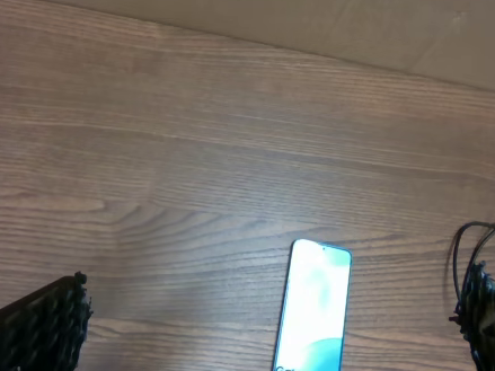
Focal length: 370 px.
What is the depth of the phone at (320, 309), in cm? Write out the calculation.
Real size: about 7.4 cm
Edge pixels: (283, 303), (344, 313)
Size in pixels = sqrt((344 - 283)^2 + (313 - 303)^2) = 62 px
Distance = focal length * real size / size in pixels = 370 * 7.4 / 62 = 44.2 cm
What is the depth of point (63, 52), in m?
0.46
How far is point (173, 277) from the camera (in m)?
0.40
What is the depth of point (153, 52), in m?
0.49
